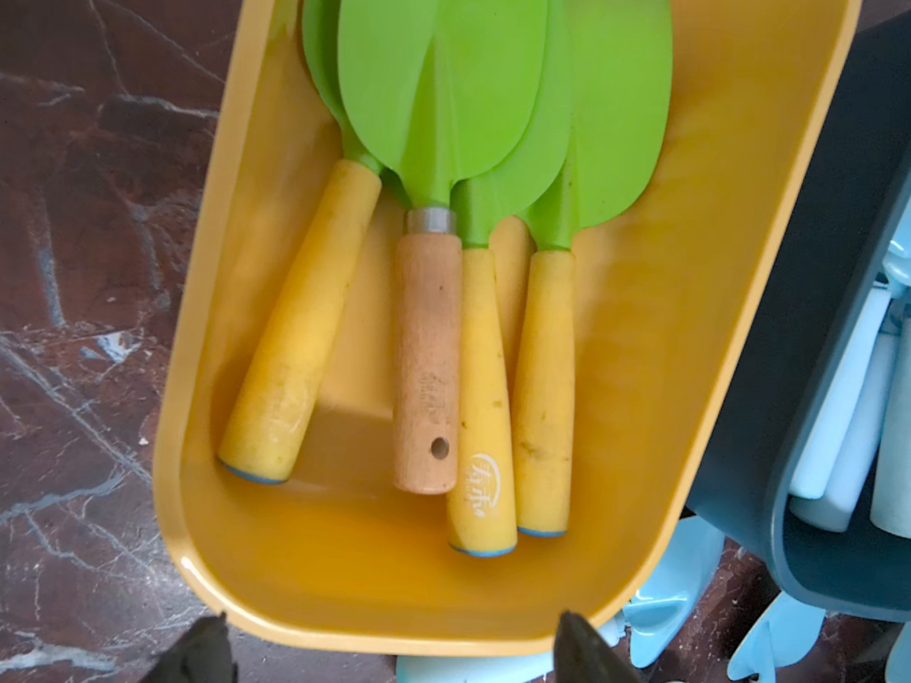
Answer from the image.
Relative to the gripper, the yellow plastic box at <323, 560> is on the left.
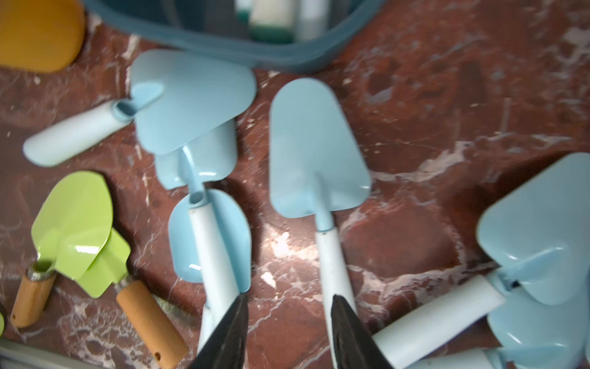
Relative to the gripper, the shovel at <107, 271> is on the left.
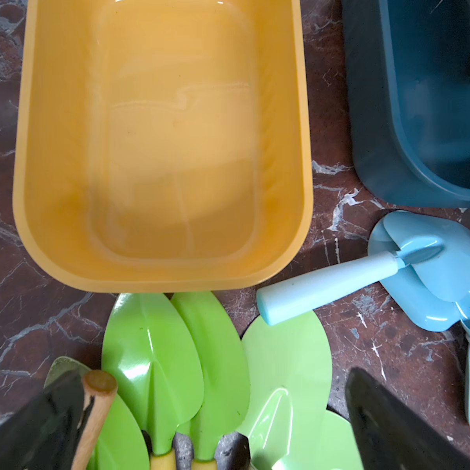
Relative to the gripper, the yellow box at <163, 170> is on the left.
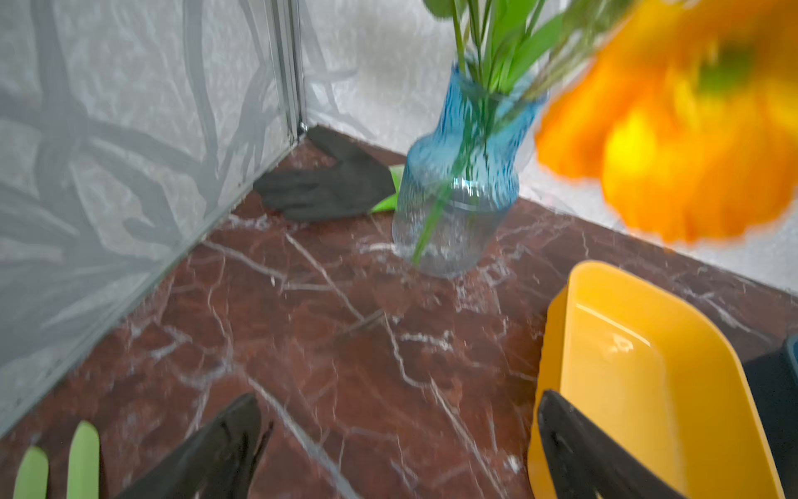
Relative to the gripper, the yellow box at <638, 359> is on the right.
